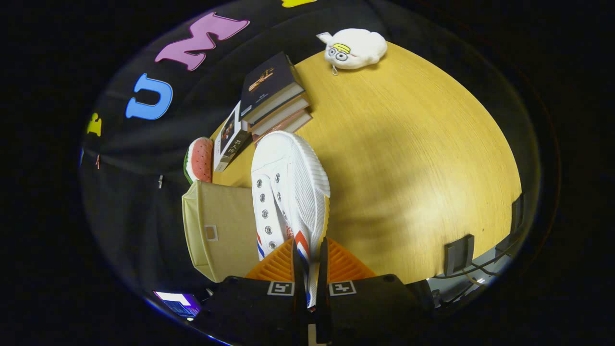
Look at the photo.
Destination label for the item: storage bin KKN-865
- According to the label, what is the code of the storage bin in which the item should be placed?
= The item should be placed in storage bin KKN-865.
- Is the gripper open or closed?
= Closed on a shoe
- What distance separates point (247, 263) from the camera, in meters? Number only.
= 0.316
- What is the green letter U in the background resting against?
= The U is blue, against black fabric
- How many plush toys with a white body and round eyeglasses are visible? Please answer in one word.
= One
